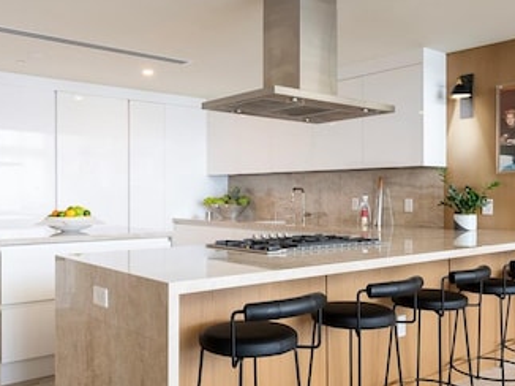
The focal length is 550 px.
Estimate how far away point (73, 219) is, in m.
3.598
